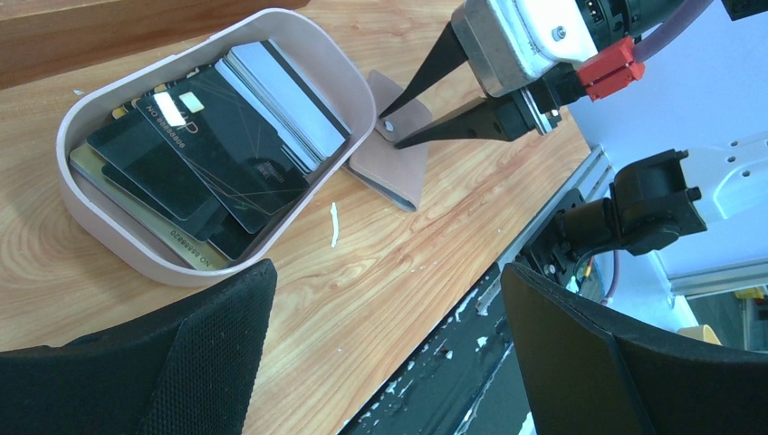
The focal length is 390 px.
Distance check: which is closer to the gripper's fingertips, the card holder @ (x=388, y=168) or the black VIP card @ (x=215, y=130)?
The black VIP card.

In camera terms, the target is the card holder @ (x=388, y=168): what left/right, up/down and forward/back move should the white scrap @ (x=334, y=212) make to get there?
3.8 centimetres to the right, 3.6 centimetres up, 2.7 centimetres forward.

